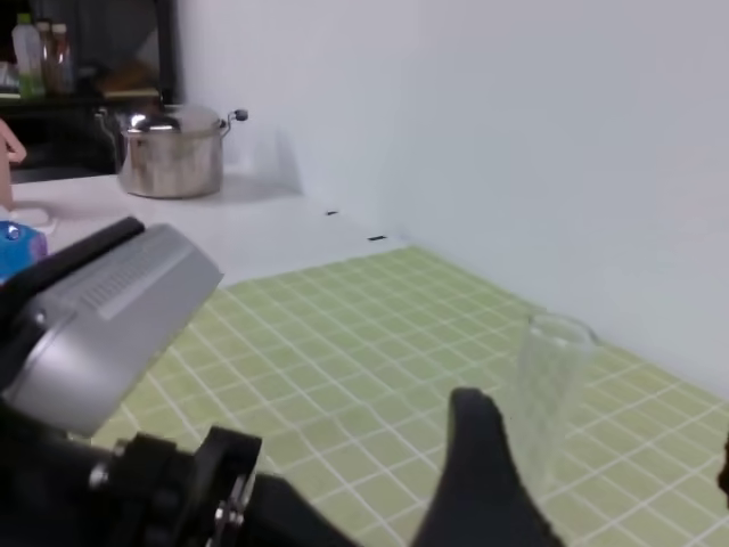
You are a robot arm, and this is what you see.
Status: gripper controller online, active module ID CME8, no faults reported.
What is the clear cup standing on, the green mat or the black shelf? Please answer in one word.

Mat

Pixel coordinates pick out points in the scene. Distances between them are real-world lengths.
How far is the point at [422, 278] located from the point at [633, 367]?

31.3 cm

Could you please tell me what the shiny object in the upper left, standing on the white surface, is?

It is a metal cooking pot with a lid.

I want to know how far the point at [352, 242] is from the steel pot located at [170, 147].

39.9 cm

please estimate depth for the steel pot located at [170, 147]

126.9 cm

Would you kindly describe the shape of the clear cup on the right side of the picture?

It is a tall, roughly cylindrical shape with a round rim.

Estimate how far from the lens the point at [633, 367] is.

78.4 cm

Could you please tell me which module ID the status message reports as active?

Module ID CME8

